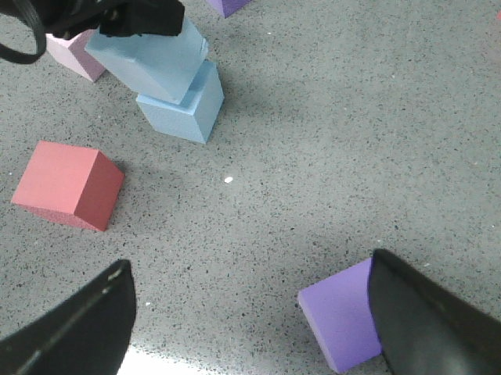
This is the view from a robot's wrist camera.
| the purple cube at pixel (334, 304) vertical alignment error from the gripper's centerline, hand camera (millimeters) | 112 down |
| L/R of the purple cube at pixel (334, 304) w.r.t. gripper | right |
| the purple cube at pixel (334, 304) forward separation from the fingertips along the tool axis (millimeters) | 132 |
